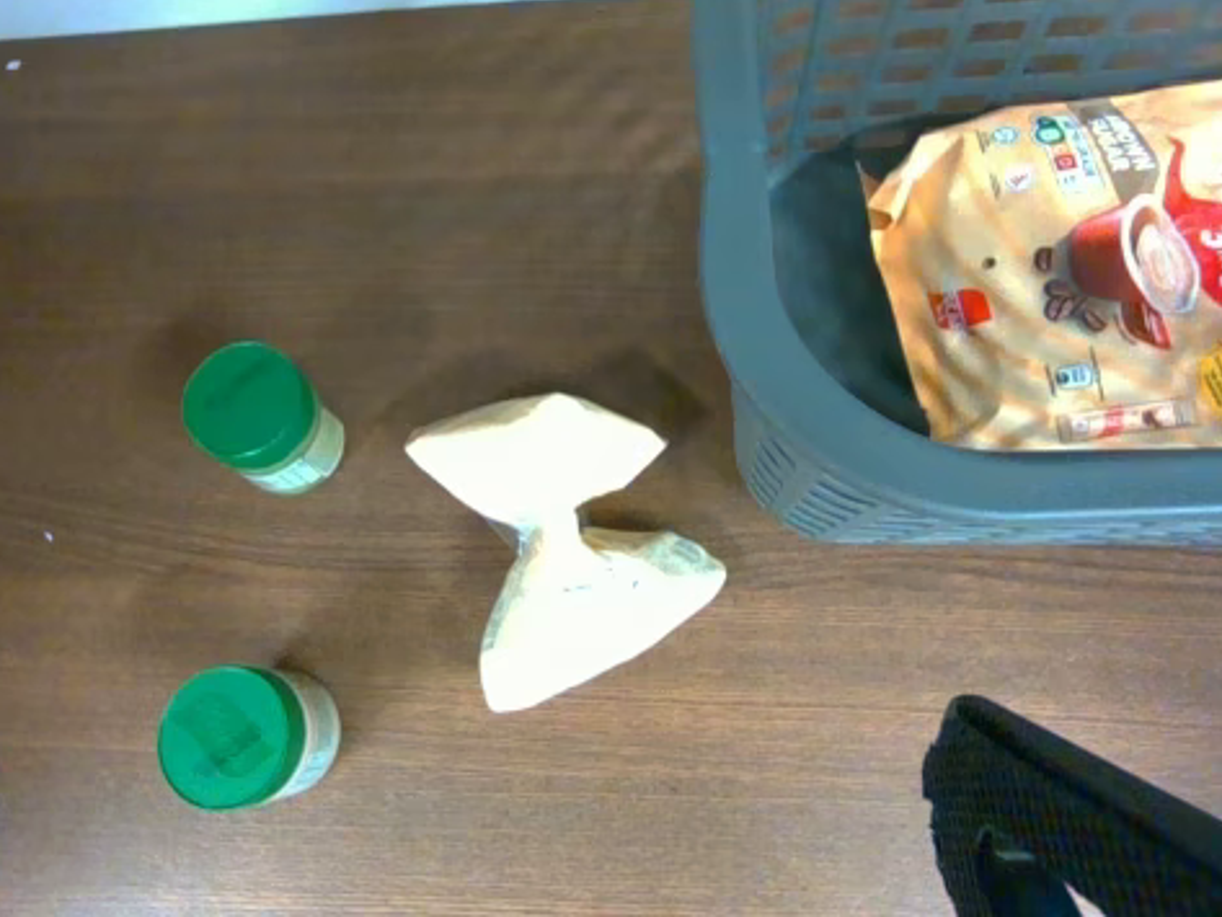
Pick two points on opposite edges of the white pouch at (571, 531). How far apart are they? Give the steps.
Actual size ≈ 14.6 cm
Edges: (529, 398), (615, 666)
Size in the image = √((615 - 529)² + (666 - 398)²) = 281 px
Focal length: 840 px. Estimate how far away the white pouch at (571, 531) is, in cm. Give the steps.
Distance from the camera = focal length · actual size / size in the image = 840 · 14.6 / 281 = 43.6 cm
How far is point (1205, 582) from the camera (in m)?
0.438
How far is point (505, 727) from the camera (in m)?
0.460
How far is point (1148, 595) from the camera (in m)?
0.440
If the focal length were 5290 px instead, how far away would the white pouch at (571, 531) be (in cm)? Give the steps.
Distance from the camera = focal length · actual size / size in the image = 5290 · 14.6 / 281 = 274.9 cm
